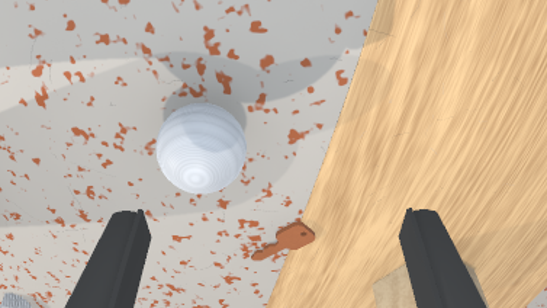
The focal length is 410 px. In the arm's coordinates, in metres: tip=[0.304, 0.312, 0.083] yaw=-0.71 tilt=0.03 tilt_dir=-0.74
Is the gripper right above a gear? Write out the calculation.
Gear: pixel (15, 307)
Where the gripper would land: (267, 57)
Offset right in the image ≈ -0.225 m
Offset up in the image ≈ -0.221 m
Image right, in the arm's axes = (cos(yaw), sin(yaw)) = (cos(-0.71), sin(-0.71)) = (0.758, -0.652)
Image up, in the arm's axes = (-sin(yaw), cos(yaw)) = (0.652, 0.758)
Move = offset right × image right + offset up × image up = -0.225 × (0.758, -0.652) + (-0.221) × (0.652, 0.758) = (-0.315, -0.021) m
Goal = tip + move = (0.304, 0.312) + (-0.315, -0.021) = (-0.011, 0.291) m
Length of the move = √((-0.315)² + (-0.021)²) = 0.316 m
Lined up (within 0.02 m)? 0.316 ≥ 0.02, so no
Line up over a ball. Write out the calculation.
Ball: pixel (200, 148)
Where the gripper would land: (267, 57)
Offset right in the image ≈ -0.028 m
Offset up in the image ≈ -0.021 m
Image right, in the arm's axes = (cos(yaw), sin(yaw)) = (cos(-0.71), sin(-0.71)) = (0.758, -0.652)
Image up, in the arm's axes = (-sin(yaw), cos(yaw)) = (0.652, 0.758)
Move = offset right × image right + offset up × image up = -0.028 × (0.758, -0.652) + (-0.021) × (0.652, 0.758) = (-0.035, 0.002) m
Goal = tip + move = (0.304, 0.312) + (-0.035, 0.002) = (0.269, 0.314) m
Length of the move = √((-0.035)² + 0.002²) = 0.035 m
Already lined up (within 0.02 m)? 0.035 ≥ 0.02, so no
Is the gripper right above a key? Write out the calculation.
Key: pixel (286, 238)
Where the gripper would land: (267, 57)
Offset right in the image ≈ 0.009 m
Offset up in the image ≈ -0.116 m
Image right, in the arm's axes = (cos(yaw), sin(yaw)) = (cos(-0.71), sin(-0.71)) = (0.758, -0.652)
Image up, in the arm's axes = (-sin(yaw), cos(yaw)) = (0.652, 0.758)
Move = offset right × image right + offset up × image up = 0.009 × (0.758, -0.652) + (-0.116) × (0.652, 0.758) = (-0.069, -0.094) m
Goal = tip + move = (0.304, 0.312) + (-0.069, -0.094) = (0.235, 0.218) m
Length of the move = √((-0.069)² + (-0.094)²) = 0.117 m
Lined up (within 0.02 m)? 0.117 ≥ 0.02, so no
